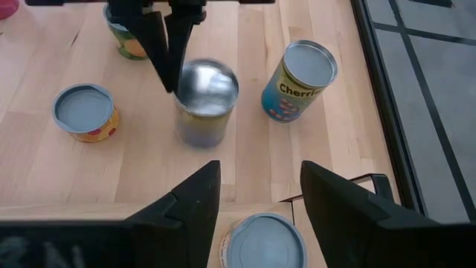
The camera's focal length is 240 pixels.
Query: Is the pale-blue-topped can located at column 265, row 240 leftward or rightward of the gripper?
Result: Right
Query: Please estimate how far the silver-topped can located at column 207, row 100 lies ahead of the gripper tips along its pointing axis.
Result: 13.3 cm
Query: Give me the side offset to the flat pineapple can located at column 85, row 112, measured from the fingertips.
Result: Left 18.9 cm
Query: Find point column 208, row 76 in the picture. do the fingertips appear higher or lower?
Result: Lower
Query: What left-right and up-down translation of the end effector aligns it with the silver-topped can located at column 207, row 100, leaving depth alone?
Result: Left 4.1 cm; up 0.3 cm
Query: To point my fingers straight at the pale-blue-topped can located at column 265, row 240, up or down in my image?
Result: Down
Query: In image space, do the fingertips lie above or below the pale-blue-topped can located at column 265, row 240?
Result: Above
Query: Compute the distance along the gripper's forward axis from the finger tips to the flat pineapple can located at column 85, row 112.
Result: 17.3 cm
